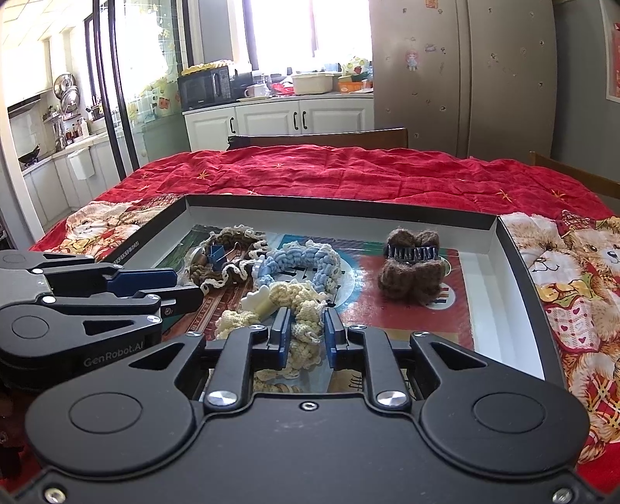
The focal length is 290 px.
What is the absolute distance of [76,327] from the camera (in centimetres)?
8.6

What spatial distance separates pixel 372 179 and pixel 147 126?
193.9cm

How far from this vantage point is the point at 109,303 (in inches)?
4.51

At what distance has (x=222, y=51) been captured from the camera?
6.064 feet

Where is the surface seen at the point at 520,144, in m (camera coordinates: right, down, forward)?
(0.987, -0.462, 1.014)

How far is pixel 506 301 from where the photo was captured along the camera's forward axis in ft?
0.55

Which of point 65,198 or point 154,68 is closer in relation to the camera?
point 154,68

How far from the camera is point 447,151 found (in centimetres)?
116.2

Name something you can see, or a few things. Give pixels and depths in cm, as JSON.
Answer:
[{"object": "cream crocheted scrunchie", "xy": [298, 310], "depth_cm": 15.7}, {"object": "pale blue scrunchie", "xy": [302, 264], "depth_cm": 21.7}]

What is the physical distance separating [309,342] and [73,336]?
0.12 m

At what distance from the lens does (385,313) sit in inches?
7.13

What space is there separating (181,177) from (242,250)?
301 mm

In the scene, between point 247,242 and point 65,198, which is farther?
point 65,198

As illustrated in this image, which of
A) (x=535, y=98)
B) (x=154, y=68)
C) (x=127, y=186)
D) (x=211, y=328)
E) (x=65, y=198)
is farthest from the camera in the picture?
(x=65, y=198)

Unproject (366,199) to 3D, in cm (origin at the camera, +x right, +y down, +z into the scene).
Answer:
(7.0, -5.3, 33.7)

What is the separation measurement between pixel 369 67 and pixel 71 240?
69.73 inches

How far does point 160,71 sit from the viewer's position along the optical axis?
1677 millimetres

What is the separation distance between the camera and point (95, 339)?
85mm
